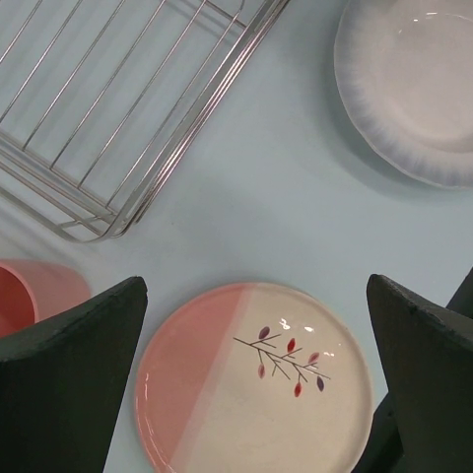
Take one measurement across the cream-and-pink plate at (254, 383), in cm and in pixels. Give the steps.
Physical size ≈ 20.3 cm
Edges: (138, 378), (370, 378)
Size in pixels = 370 - 138 = 232 px
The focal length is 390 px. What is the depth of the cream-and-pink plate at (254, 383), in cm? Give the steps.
Depth = focal length * physical size / size in pixels = 390 * 20.3 / 232 = 34.1 cm
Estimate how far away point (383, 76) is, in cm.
34.6
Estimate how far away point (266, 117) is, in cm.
34.7
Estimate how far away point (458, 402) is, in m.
0.080
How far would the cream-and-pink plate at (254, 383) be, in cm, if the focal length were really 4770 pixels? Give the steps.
Depth = focal length * physical size / size in pixels = 4770 * 20.3 / 232 = 417.4 cm
